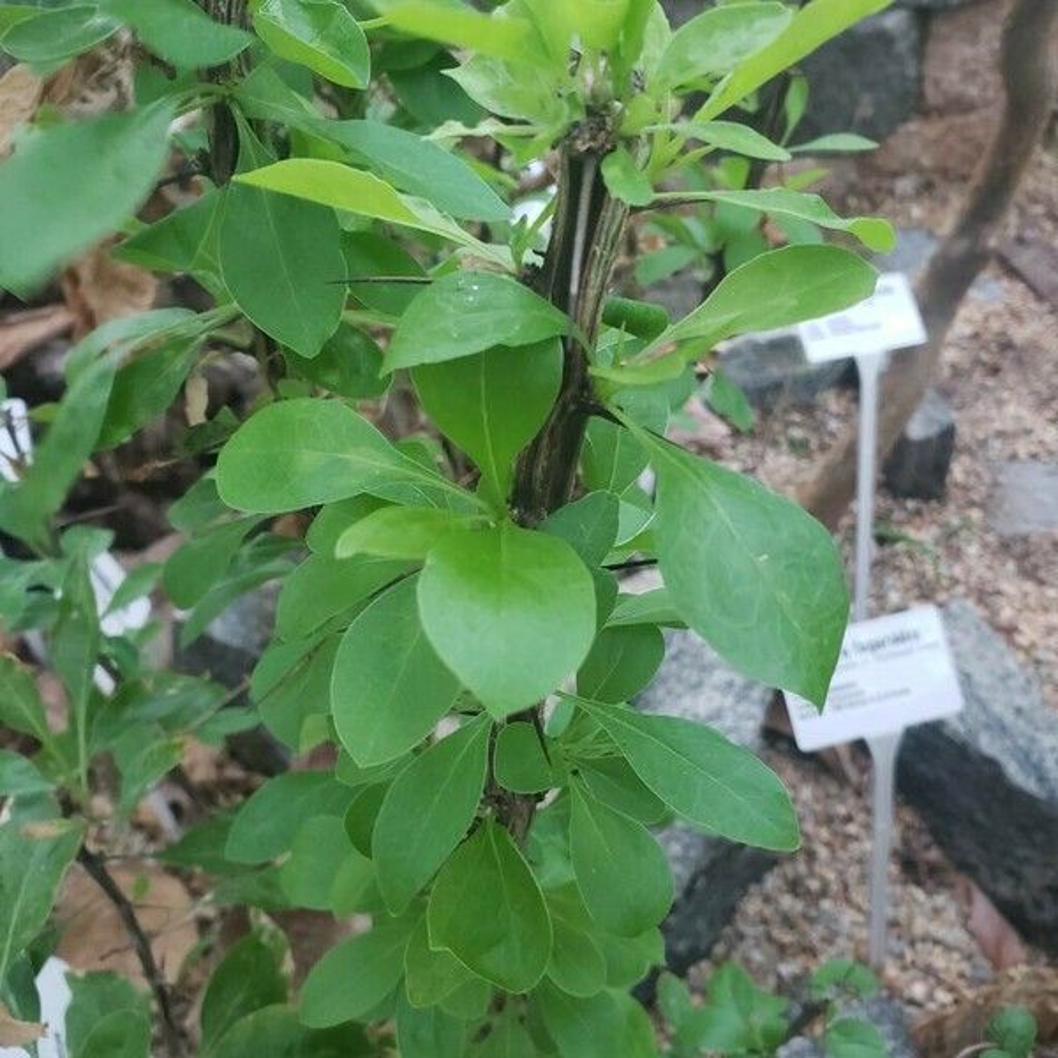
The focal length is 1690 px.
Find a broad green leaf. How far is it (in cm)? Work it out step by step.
Position in the image: (750, 572)
Endpoints: (655, 441), (827, 685)
Size in the image = √((827 − 655)² + (685 − 441)²) = 299 px
Actual size ≈ 8.5 cm
Depth = focal length × actual size / size in the image = 1690 × 8.5 / 299 = 48.0 cm
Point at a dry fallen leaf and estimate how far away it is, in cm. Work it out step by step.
Position in the image: (108, 928)
Endpoints: (55, 919), (194, 923)
Size in the image = √((194 − 55)² + (923 − 919)²) = 139 px
Actual size ≈ 7.0 cm
Depth = focal length × actual size / size in the image = 1690 × 7.0 / 139 = 85.1 cm
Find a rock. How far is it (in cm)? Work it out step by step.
Position in the image: (686, 847)
Endpoints: (700, 960), (704, 646)
Size in the image = √((704 − 700)² + (960 − 646)²) = 314 px
Actual size ≈ 16.9 cm
Depth = focal length × actual size / size in the image = 1690 × 16.9 / 314 = 91.0 cm
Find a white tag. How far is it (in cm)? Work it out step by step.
Position in the image: (882, 681)
Endpoints: (797, 739), (946, 639)
Size in the image = √((946 − 797)² + (739 − 639)²) = 179 px
Actual size ≈ 8.8 cm
Depth = focal length × actual size / size in the image = 1690 × 8.8 / 179 = 83.1 cm
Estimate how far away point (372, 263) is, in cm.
54.4
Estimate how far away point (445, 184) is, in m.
0.492
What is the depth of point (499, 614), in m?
0.453
